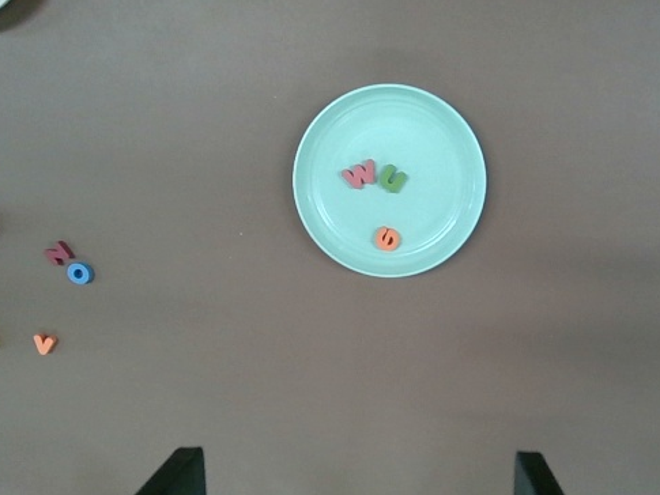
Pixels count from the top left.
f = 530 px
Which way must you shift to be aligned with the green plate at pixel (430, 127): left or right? From the hand's current position, the green plate at pixel (430, 127) is to the right.
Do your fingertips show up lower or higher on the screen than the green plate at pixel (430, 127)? The fingertips are lower in the picture.
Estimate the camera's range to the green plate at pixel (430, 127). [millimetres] The estimated depth of the green plate at pixel (430, 127) from the camera is 539 mm.
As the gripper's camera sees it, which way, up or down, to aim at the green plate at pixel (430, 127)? Going by the hand-eye camera, the hand must shift toward the green plate at pixel (430, 127) up.
